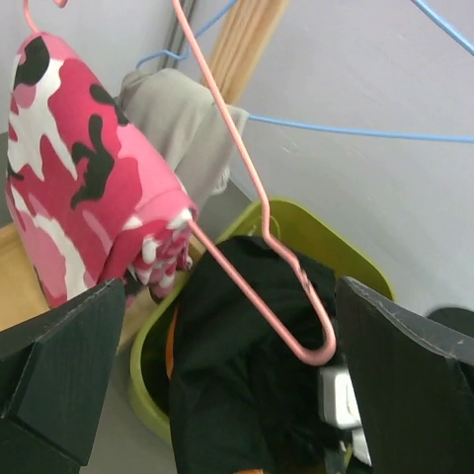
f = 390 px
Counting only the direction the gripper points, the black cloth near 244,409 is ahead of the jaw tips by 0.032 meters.
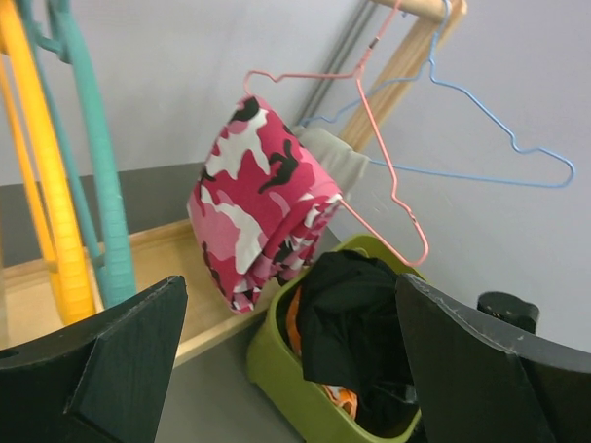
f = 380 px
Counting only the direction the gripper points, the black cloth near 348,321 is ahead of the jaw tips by 0.178 meters.
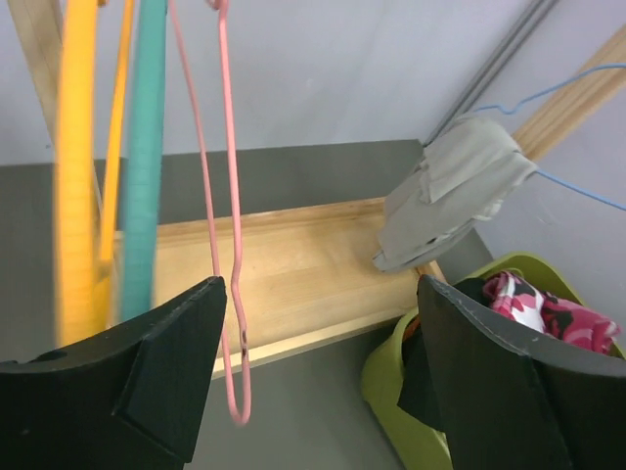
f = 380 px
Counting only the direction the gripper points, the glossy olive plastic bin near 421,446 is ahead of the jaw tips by 0.024 meters.
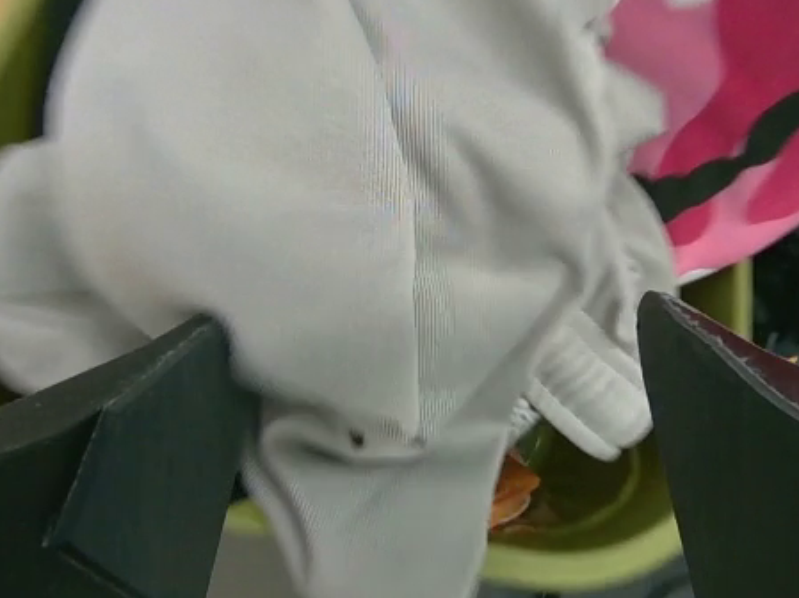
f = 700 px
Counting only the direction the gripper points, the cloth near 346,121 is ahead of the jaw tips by 0.045 meters.
